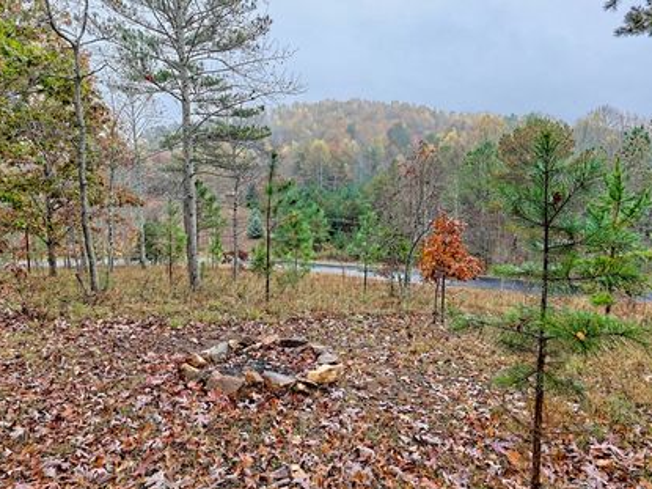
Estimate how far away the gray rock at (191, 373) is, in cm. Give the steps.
Edges: (179, 372), (202, 372)
True size ~ 34.2 cm
Size in the image = 202 - 179 = 23 px
Focal length ~ 400 px
Depth = focal length * true size / size in the image = 400 * 34.2 / 23 = 594.8 cm
